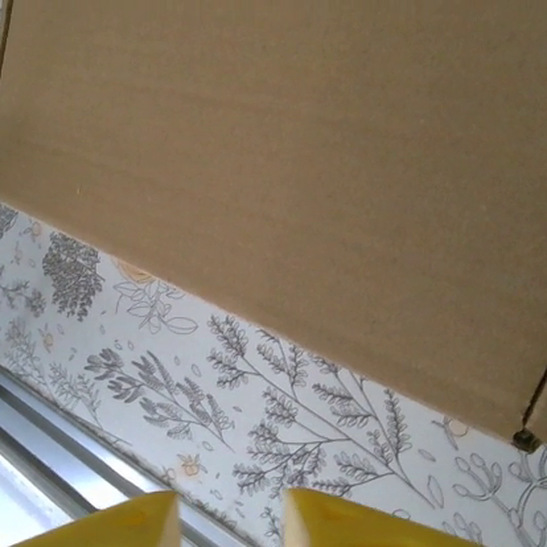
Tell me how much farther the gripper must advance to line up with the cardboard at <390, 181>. Close to 0.073 m.
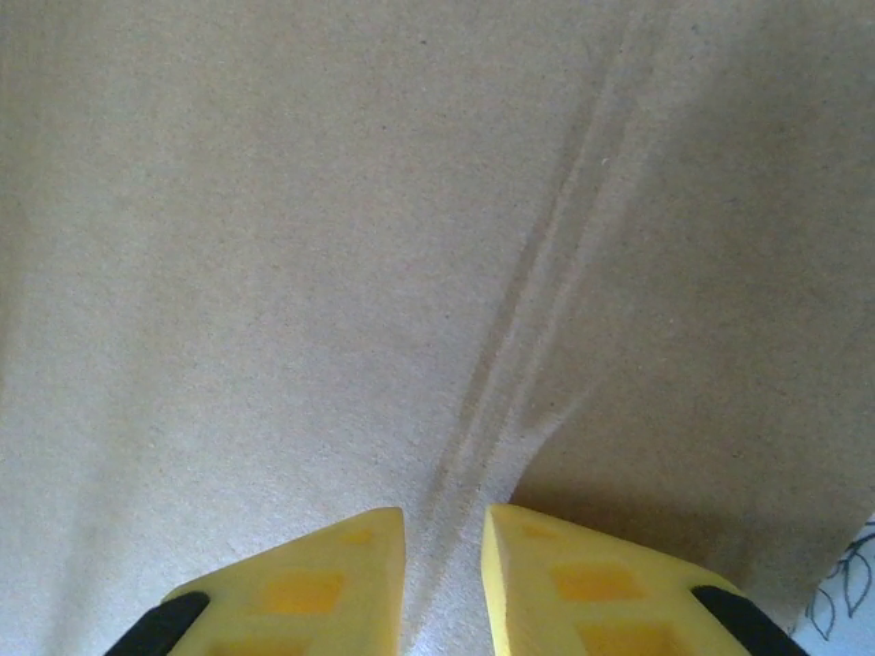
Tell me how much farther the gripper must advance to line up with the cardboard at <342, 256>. Close to 0.028 m.
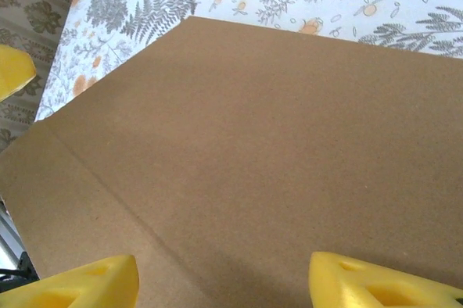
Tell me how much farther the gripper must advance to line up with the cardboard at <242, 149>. Close to 0.069 m.
